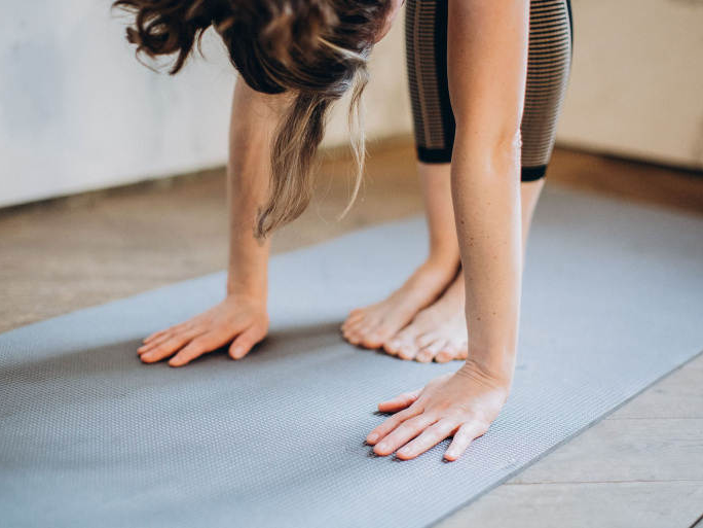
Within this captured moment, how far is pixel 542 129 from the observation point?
1.07 m

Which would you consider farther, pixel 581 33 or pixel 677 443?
pixel 581 33

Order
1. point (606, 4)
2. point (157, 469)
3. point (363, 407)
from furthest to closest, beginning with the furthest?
point (606, 4) > point (363, 407) > point (157, 469)

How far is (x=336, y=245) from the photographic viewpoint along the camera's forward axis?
1526mm

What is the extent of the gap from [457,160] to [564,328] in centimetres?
48

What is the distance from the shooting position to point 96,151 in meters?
1.74

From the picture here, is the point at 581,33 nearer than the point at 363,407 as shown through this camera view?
No

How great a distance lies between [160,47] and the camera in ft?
2.33

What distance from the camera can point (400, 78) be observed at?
2.57 meters

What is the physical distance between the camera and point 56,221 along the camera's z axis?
1.62 meters

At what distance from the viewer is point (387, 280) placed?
135 centimetres

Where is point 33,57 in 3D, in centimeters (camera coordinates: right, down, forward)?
(-73, -47, 156)

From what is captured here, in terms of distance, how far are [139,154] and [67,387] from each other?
105 centimetres

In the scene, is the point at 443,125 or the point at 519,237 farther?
the point at 443,125

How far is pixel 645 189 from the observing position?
84.0 inches

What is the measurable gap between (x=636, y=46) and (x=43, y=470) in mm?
2261

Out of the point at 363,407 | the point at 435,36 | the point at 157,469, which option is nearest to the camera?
the point at 157,469

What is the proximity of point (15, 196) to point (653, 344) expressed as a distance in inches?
55.8

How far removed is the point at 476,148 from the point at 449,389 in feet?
1.01

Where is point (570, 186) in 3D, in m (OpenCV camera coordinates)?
(0.68, -0.24, 2.12)

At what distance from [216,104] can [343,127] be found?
0.54 metres

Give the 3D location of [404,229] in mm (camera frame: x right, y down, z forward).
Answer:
(129, -85, 1665)

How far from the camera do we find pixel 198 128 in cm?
195
